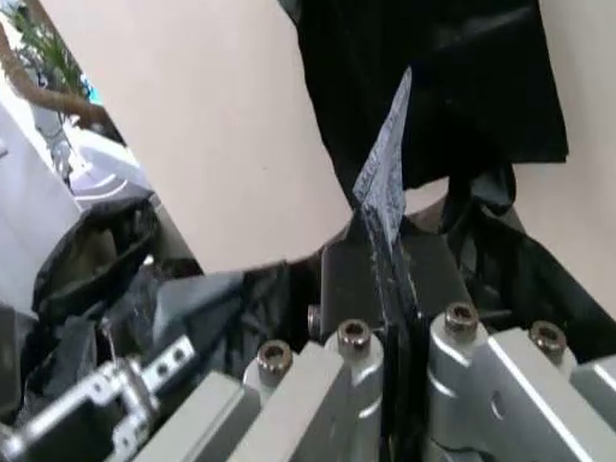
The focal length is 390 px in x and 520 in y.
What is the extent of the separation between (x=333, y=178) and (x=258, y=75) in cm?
15.4

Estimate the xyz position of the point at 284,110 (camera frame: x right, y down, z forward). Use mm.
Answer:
(-32, -131, 564)

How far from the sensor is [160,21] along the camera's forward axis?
58.8 centimetres

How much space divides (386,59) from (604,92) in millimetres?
224

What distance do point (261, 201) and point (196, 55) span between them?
0.196 meters

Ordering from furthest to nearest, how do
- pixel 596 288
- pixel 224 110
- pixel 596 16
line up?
pixel 224 110
pixel 596 288
pixel 596 16

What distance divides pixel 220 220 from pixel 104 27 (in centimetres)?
29.8

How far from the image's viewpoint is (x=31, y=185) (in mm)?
1108

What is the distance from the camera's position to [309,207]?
624mm

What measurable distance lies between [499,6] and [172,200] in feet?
2.034

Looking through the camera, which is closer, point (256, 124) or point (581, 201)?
point (581, 201)

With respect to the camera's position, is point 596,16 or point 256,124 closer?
point 596,16

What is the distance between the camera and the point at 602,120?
389 millimetres

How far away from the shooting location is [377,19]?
1.232ft

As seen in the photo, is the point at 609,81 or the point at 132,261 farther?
the point at 132,261

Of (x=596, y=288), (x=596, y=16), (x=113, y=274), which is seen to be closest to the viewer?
(x=596, y=16)

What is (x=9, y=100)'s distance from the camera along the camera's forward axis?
3.689 ft

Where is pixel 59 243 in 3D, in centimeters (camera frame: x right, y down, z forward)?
(-60.5, 2.3, 99.2)

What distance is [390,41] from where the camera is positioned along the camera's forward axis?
1.244 feet

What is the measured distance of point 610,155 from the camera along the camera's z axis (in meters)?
0.399

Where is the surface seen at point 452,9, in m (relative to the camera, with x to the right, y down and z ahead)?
(0.131, -0.150, 0.341)

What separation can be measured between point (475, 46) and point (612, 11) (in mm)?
137

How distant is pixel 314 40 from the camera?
401 millimetres
